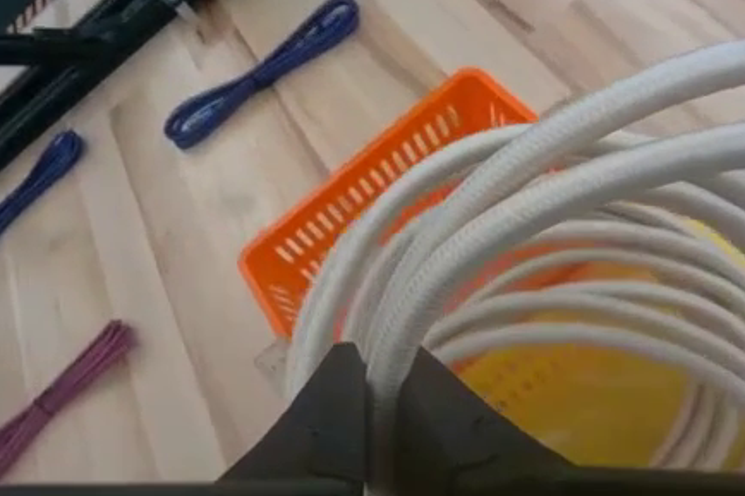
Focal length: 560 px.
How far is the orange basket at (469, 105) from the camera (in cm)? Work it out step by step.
Real size: about 15.1 cm
Edges: (258, 299), (499, 88)
Apparent size = sqrt((499 - 258)^2 + (299 - 88)^2) = 320 px
Depth = focal length * real size / apparent size = 560 * 15.1 / 320 = 26.4 cm
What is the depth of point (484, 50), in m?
0.337
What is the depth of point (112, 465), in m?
0.349
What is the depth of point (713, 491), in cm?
3.6
